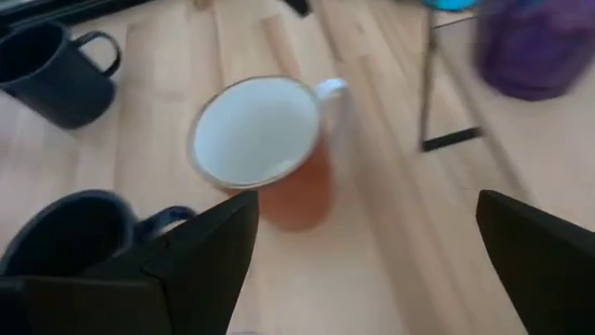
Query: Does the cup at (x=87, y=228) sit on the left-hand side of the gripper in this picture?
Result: yes
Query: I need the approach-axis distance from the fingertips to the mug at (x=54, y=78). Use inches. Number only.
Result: 11.1
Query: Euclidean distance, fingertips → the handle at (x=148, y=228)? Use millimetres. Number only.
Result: 229
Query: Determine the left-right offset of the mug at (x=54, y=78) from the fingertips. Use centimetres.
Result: left by 32.6
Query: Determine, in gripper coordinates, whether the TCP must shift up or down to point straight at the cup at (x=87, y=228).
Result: down
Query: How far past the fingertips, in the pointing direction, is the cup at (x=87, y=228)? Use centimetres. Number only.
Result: 15.3
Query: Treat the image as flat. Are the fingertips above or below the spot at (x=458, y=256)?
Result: above
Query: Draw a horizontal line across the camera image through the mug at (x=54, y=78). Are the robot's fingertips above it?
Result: no
